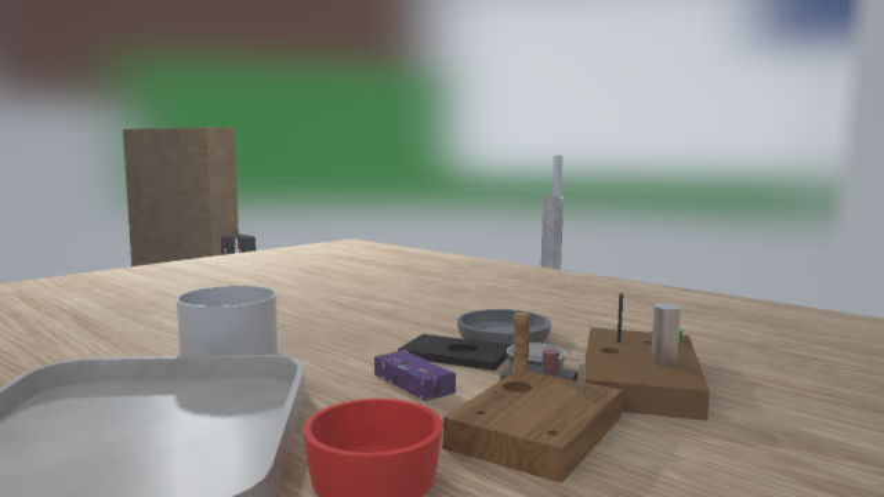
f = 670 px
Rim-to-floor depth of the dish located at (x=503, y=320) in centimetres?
1.5 cm
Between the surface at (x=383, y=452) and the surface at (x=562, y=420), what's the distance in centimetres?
15.1 cm
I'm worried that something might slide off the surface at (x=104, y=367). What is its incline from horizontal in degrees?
90 deg
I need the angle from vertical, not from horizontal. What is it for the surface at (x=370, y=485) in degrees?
8 deg
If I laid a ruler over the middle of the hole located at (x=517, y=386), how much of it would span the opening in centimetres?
2.5 cm
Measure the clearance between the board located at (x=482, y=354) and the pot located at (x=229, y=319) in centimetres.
13.0 cm
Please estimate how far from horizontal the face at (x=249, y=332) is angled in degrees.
90 deg
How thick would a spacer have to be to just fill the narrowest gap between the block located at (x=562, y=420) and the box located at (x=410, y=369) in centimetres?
5.0 cm
